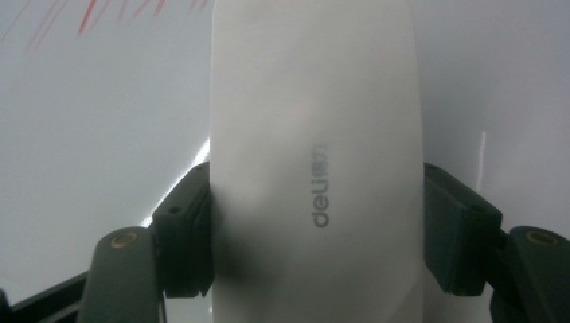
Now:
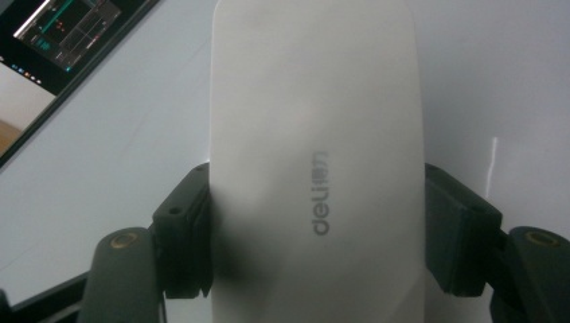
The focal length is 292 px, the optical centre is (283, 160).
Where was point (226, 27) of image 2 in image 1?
moved
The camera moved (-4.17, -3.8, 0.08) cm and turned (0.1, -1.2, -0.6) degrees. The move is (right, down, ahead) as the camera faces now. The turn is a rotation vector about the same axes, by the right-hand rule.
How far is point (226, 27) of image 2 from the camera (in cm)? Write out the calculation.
Same point in image 1: it moved, so can't triangulate
Depth by eye ≈ 8.9 cm
